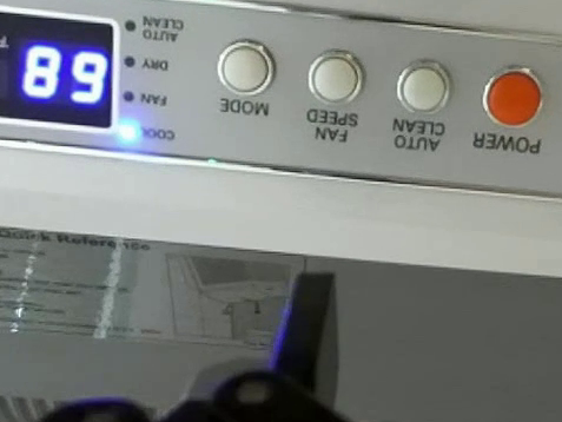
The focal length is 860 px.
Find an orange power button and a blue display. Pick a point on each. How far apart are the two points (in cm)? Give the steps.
Orange power button: pixel (513, 97), depth: about 25.2 cm
Blue display: pixel (41, 58), depth: about 24.2 cm
Offset across the image: about 13.3 cm
Depth offset = 25.2 - 24.2 = 1.0 cm
Distance = sqrt(offset across the image^2 + depth offset^2) = sqrt(13.3^2 + 1.0^2) = 13.3 cm
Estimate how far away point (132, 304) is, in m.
0.310
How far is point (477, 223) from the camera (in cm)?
26.3
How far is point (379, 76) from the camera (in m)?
0.248
